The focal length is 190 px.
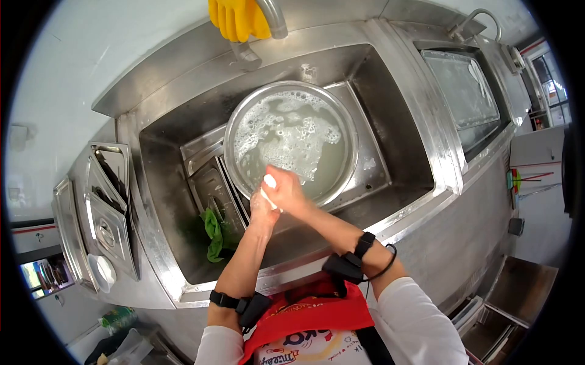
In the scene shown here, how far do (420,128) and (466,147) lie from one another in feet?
1.341

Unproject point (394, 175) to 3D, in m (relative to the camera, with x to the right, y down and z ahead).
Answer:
(0.429, 0.015, 0.701)

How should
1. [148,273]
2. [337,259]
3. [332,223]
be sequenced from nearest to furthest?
[337,259], [332,223], [148,273]

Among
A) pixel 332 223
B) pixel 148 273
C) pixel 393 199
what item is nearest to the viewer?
pixel 332 223

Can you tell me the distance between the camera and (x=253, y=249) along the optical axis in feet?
1.098

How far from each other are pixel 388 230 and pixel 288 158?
376 millimetres

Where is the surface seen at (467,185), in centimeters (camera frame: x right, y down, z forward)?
(62.4, 4.9, 43.8)

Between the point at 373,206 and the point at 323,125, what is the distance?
383 millimetres

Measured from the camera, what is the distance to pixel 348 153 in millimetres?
600

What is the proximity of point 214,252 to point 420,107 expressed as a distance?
34.65 inches

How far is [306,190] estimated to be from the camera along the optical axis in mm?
597

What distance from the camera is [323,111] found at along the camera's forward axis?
1.999 feet

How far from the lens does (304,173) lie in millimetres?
606

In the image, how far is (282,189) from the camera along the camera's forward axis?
1.196 feet

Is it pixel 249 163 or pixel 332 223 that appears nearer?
pixel 332 223

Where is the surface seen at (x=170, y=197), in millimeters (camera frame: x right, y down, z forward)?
(-425, 90, 556)

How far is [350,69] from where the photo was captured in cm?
65.0

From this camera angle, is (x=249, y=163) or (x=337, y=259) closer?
(x=337, y=259)

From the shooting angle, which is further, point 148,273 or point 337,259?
point 148,273

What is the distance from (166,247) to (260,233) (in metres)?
0.335

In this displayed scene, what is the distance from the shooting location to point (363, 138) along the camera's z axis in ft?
2.428

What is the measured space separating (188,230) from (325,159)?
544 mm

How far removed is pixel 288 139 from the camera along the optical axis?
60.3 cm
